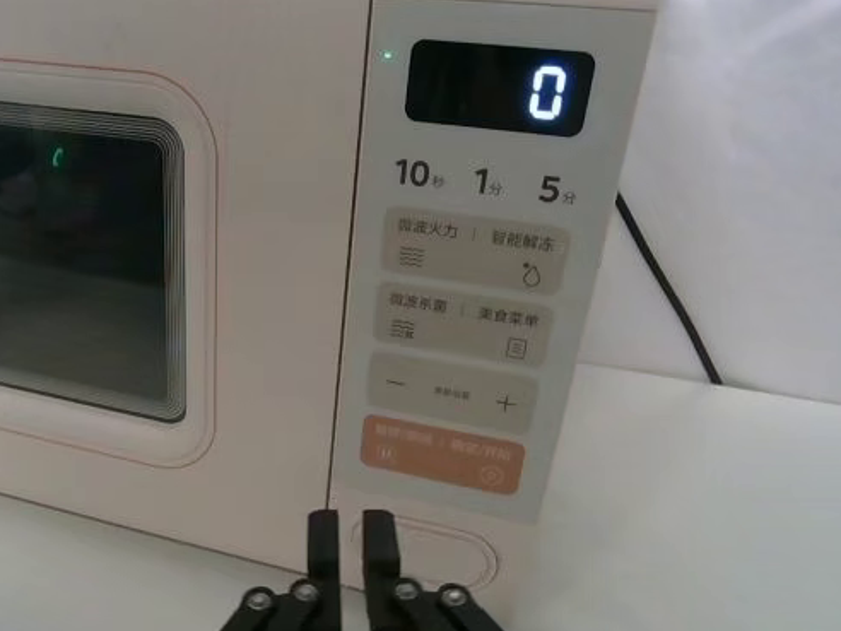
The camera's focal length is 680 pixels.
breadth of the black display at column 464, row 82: 2.4 cm
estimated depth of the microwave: 25.0 cm
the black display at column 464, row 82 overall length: 5.2 cm
